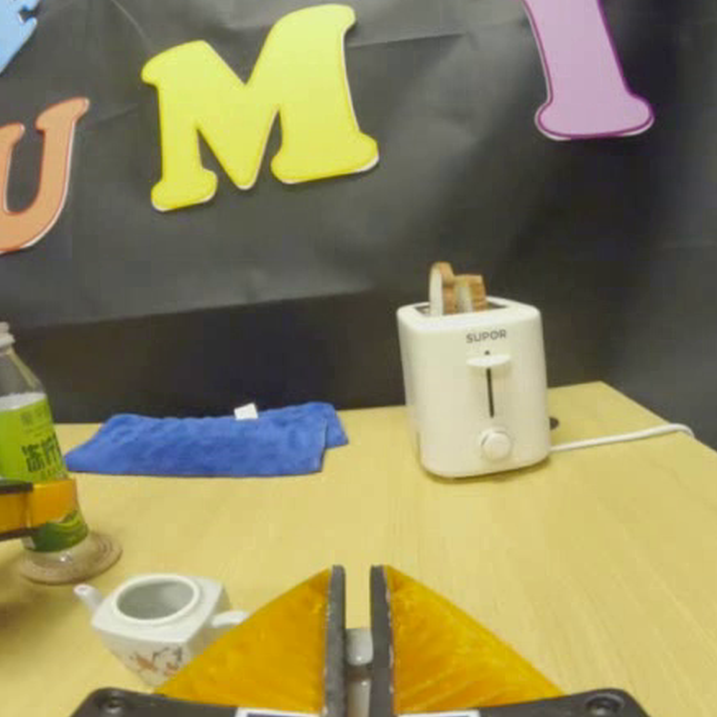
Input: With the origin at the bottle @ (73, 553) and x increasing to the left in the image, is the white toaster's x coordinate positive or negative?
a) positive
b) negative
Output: b
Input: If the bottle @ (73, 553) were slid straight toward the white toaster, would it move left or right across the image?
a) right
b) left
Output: a
